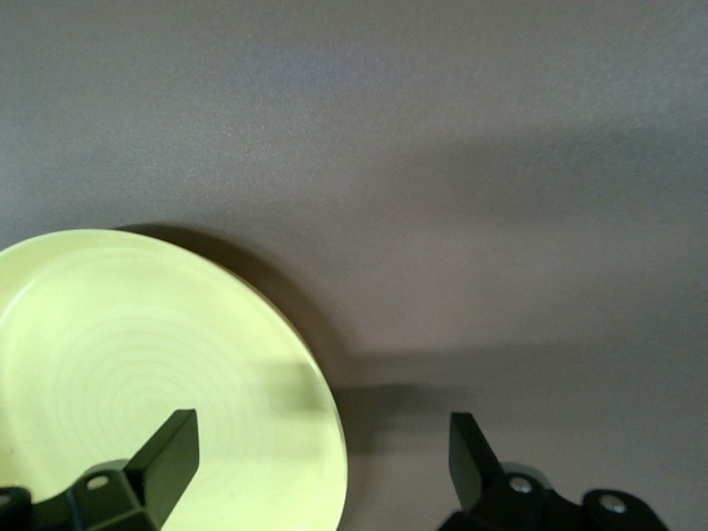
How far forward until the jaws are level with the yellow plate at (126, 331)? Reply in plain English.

19 millimetres.

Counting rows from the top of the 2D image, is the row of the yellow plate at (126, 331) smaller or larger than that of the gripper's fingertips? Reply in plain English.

The row number is smaller for the yellow plate at (126, 331).

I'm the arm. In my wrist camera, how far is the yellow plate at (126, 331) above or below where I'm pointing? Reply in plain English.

Go 31 millimetres up.

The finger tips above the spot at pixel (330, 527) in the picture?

Yes.

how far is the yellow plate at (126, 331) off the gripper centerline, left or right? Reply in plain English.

85 millimetres left to line up with the yellow plate at (126, 331).

